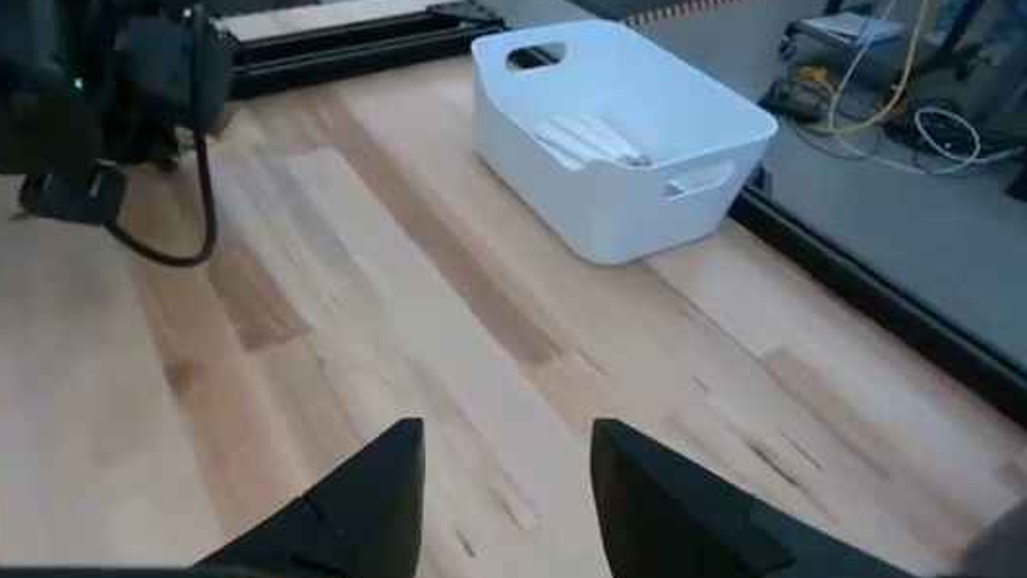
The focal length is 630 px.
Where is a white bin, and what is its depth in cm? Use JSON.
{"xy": [625, 122], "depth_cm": 52.6}
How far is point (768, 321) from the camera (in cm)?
39.4
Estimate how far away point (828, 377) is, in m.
0.365
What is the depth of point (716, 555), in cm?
6.5
